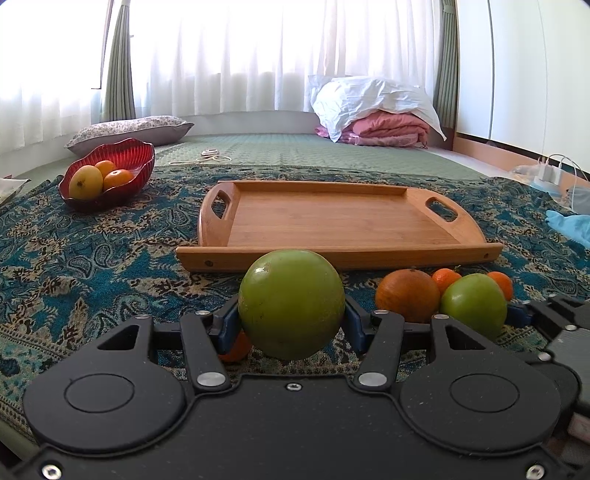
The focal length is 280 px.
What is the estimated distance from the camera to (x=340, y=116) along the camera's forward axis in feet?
4.47

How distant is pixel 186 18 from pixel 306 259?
1.95 meters

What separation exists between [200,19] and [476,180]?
179.0 cm

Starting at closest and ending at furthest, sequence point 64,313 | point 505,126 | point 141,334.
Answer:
point 141,334 → point 64,313 → point 505,126

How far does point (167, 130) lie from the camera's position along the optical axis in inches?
48.38

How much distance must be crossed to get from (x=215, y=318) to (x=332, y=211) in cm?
32.0

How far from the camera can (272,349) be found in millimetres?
117

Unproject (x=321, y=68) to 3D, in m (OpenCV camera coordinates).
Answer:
(0.182, -1.049, 1.532)

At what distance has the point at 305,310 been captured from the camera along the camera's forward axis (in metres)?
0.11

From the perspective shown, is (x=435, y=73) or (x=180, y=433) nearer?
(x=180, y=433)

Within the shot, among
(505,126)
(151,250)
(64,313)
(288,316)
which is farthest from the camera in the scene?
(505,126)

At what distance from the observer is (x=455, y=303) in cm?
17.1

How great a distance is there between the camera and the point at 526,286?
0.756ft

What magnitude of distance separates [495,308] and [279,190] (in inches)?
15.37

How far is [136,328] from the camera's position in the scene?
83mm

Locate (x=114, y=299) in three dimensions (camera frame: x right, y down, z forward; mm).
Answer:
(-152, 56, 194)

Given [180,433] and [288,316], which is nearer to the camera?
[180,433]

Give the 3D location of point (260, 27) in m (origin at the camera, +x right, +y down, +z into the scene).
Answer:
(-0.206, -1.296, 1.376)

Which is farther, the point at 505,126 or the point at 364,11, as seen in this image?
the point at 364,11

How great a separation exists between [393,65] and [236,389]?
79.84 inches

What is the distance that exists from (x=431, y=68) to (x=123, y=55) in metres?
2.08

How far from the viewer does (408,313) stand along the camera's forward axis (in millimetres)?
184

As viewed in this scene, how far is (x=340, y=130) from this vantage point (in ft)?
4.57
